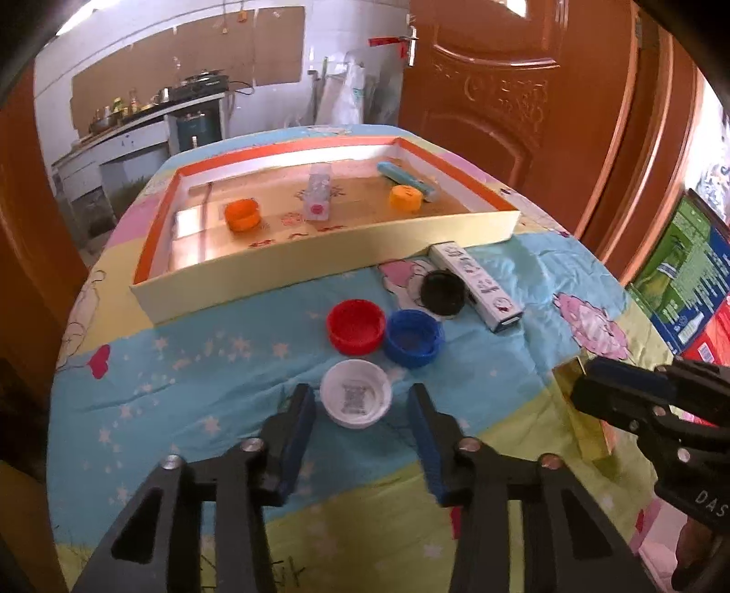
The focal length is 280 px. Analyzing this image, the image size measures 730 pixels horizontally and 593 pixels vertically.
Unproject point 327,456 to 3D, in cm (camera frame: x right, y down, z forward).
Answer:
(-1.5, 5.8, 10.8)

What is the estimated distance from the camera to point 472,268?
17.9 cm

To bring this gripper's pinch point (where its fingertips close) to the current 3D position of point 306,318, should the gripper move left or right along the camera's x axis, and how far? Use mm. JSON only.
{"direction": "left", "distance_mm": 31}

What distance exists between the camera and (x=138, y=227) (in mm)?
212

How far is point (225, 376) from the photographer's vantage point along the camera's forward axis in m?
0.126

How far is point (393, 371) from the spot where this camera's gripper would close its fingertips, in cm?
1.9

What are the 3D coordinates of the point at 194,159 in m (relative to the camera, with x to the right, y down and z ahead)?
(-0.298, -0.282, 0.372)

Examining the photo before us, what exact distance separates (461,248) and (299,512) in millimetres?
192

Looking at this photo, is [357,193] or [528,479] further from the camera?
[357,193]

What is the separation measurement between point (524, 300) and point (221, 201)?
278mm

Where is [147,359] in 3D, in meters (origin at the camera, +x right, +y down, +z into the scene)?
(-0.123, 0.023, 0.124)

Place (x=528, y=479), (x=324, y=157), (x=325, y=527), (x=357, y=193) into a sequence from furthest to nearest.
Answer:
(x=324, y=157) → (x=357, y=193) → (x=325, y=527) → (x=528, y=479)

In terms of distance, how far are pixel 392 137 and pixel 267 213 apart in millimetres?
229

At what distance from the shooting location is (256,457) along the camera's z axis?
0.071 meters

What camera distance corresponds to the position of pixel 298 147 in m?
0.294

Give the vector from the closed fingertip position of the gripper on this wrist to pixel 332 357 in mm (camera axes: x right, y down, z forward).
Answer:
(-15, -15, 9)

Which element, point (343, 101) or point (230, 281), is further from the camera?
point (343, 101)

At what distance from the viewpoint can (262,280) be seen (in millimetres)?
157

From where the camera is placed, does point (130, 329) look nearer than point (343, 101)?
Yes

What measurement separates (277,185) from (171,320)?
0.182 metres

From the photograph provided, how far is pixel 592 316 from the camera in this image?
0.175 metres

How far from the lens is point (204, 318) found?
0.484 feet

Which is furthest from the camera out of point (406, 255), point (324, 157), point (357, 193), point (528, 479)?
point (324, 157)

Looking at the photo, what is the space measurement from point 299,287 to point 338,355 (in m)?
0.055

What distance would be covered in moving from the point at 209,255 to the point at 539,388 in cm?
23.6

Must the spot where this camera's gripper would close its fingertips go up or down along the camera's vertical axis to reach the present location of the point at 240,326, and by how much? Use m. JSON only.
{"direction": "up", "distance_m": 0.030}

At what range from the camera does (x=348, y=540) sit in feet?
0.276
